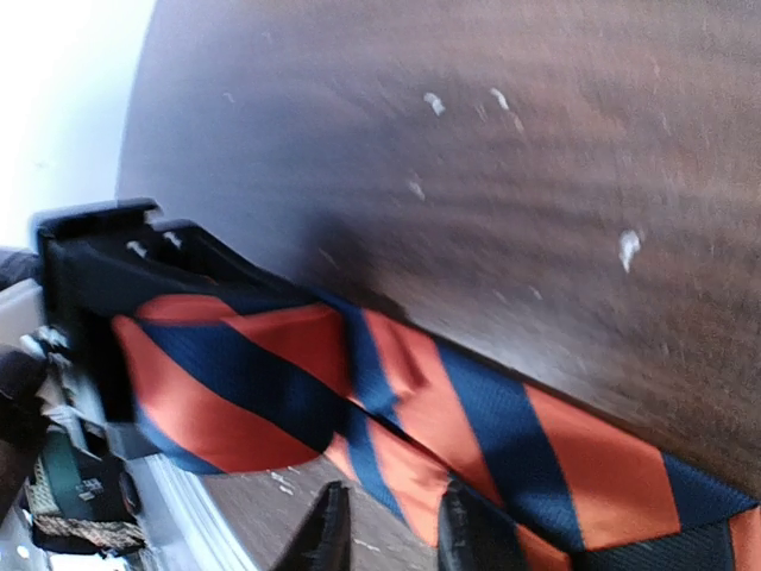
Would the gripper still be short of the long fabric necktie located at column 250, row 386 after advancing 10 mm in the direction it points?
[1] Yes
[2] No
1
For the long fabric necktie, what's the left/right correction for the gripper?
[1] left 39 mm
[2] right 39 mm
1
